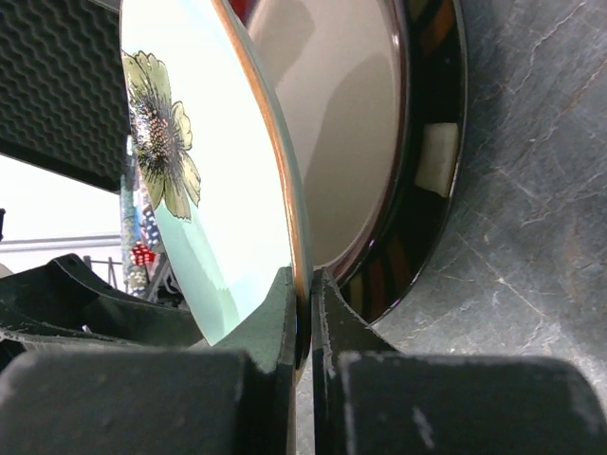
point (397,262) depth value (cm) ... 16.6
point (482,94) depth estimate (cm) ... 15.7
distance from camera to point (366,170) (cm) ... 18.1
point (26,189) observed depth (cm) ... 76.3
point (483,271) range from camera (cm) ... 16.1
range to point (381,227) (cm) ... 16.7
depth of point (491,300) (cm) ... 15.8
